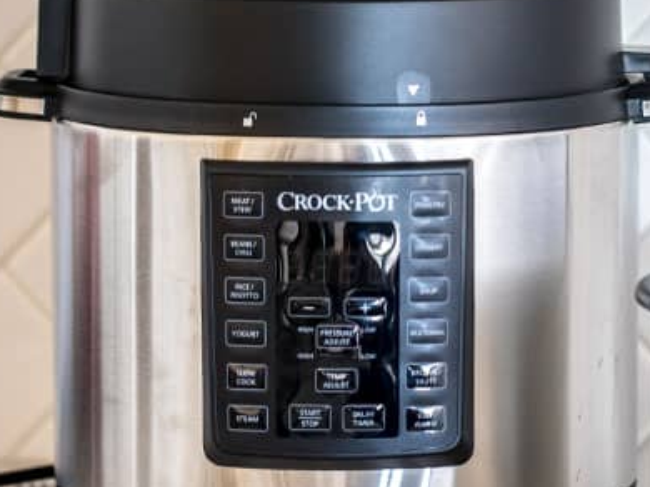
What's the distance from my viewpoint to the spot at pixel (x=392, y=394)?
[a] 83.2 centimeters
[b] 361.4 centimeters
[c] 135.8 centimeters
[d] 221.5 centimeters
c
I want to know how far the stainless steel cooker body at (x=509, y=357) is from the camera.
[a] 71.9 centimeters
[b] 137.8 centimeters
b
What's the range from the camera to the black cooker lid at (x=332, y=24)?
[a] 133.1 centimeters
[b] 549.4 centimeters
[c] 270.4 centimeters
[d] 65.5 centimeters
a
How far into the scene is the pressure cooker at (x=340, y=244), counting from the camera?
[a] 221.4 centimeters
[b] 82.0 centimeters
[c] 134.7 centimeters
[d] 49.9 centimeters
c
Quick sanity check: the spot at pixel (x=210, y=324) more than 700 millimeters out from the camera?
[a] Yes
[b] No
a
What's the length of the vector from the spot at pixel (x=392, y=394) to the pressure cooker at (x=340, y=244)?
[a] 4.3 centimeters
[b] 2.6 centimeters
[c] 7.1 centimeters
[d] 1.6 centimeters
c
